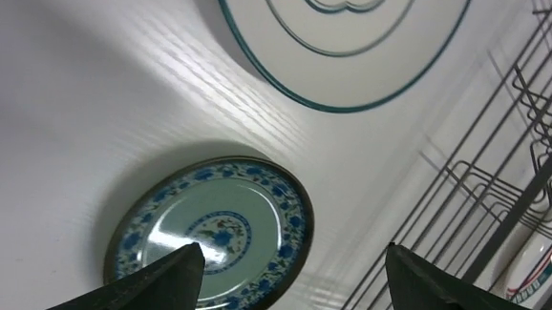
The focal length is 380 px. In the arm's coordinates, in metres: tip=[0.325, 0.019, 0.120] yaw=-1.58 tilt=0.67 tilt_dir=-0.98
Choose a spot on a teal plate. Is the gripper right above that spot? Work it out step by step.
Teal plate: pixel (241, 207)
Spot straight below the gripper: (201, 163)
Gap right in the image: about 0.025 m
Gap up in the image: about -0.043 m
Image right, in the arm's axes = (cos(yaw), sin(yaw)) = (cos(-1.58), sin(-1.58)) = (-0.009, -1.000)
Image up, in the arm's axes = (-sin(yaw), cos(yaw)) = (1.000, -0.009)
Move = gap right * image right + gap up * image up = 0.025 * (-0.009, -1.000) + (-0.043) * (1.000, -0.009) = (-0.043, -0.025) m
New position = tip + move = (0.325, 0.019) + (-0.043, -0.025) = (0.282, -0.006) m
Distance to move = sqrt((-0.043)^2 + (-0.025)^2) = 0.050 m
Lined up (within 0.02 m)? 0.050 >= 0.02, so no
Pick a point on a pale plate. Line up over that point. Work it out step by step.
Pale plate: pixel (340, 41)
Spot straight below the gripper: (201, 163)
Gap right in the image: about 0.106 m
Gap up in the image: about 0.062 m
Image right, in the arm's axes = (cos(yaw), sin(yaw)) = (cos(-1.58), sin(-1.58)) = (-0.009, -1.000)
Image up, in the arm's axes = (-sin(yaw), cos(yaw)) = (1.000, -0.009)
Move = gap right * image right + gap up * image up = 0.106 * (-0.009, -1.000) + 0.062 * (1.000, -0.009) = (0.061, -0.107) m
New position = tip + move = (0.325, 0.019) + (0.061, -0.107) = (0.386, -0.088) m
Distance to move = sqrt(0.061^2 + (-0.107)^2) = 0.123 m
Already lined up (within 0.02 m)? 0.123 >= 0.02, so no
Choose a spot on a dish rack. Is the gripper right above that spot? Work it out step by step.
Dish rack: pixel (546, 117)
Spot straight below the gripper: (201, 163)
Gap right in the image: about 0.419 m
Gap up in the image: about -0.041 m (measured in the arm's xy plane; from this camera angle, the point appears above the landing spot)
Image right, in the arm's axes = (cos(yaw), sin(yaw)) = (cos(-1.58), sin(-1.58)) = (-0.009, -1.000)
Image up, in the arm's axes = (-sin(yaw), cos(yaw)) = (1.000, -0.009)
Move = gap right * image right + gap up * image up = 0.419 * (-0.009, -1.000) + (-0.041) * (1.000, -0.009) = (-0.045, -0.419) m
New position = tip + move = (0.325, 0.019) + (-0.045, -0.419) = (0.280, -0.400) m
Distance to move = sqrt((-0.045)^2 + (-0.419)^2) = 0.421 m
Lined up (within 0.02 m)? 0.421 >= 0.02, so no
